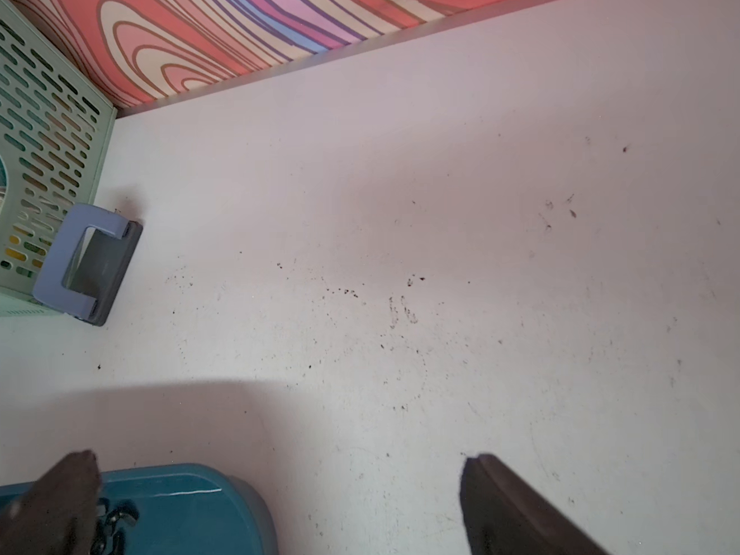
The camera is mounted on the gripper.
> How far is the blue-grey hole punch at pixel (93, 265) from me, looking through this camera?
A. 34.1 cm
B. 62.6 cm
A.
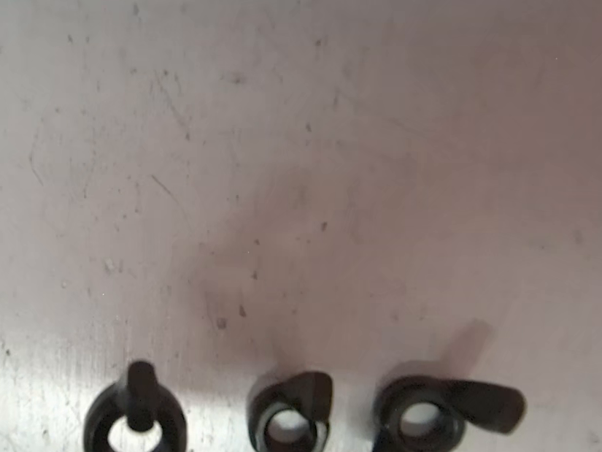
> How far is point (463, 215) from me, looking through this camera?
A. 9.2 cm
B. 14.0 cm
B.
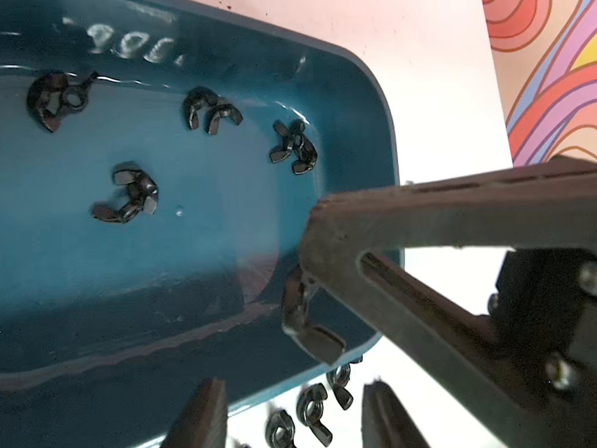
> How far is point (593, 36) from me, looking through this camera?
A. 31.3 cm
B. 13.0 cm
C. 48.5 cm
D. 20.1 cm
C.
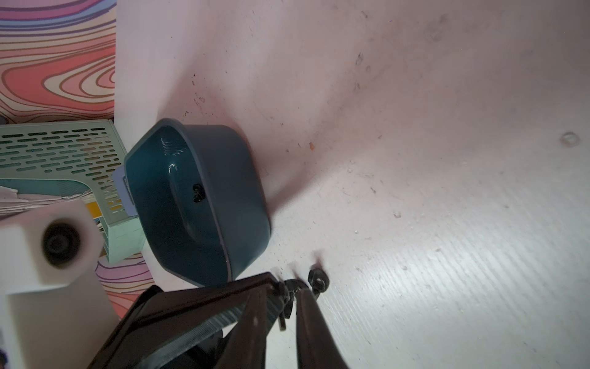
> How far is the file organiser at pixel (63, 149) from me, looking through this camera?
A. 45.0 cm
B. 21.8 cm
A.
